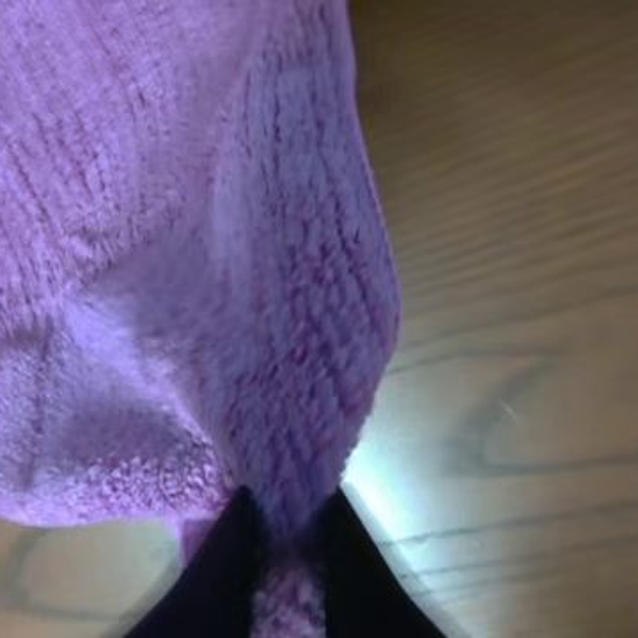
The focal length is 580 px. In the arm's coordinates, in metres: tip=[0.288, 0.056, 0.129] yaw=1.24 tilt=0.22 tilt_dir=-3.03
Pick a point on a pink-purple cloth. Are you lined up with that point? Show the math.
Pink-purple cloth: pixel (59, 275)
Spot straight below the gripper: (319, 325)
Gap right in the image ≈ -0.105 m
Gap up in the image ≈ 0.019 m
Image right, in the arm's axes = (cos(yaw), sin(yaw)) = (cos(1.24), sin(1.24)) = (0.325, 0.946)
Image up, in the arm's axes = (-sin(yaw), cos(yaw)) = (-0.946, 0.325)
Move = gap right × image right + gap up × image up = -0.105 × (0.325, 0.946) + 0.019 × (-0.946, 0.325) = (-0.052, -0.093) m
New position = tip + move = (0.288, 0.056) + (-0.052, -0.093) = (0.236, -0.037) m
Distance to move = √((-0.052)² + (-0.093)²) = 0.107 m
Lined up (within 0.02 m)? 0.107 ≥ 0.02, so no
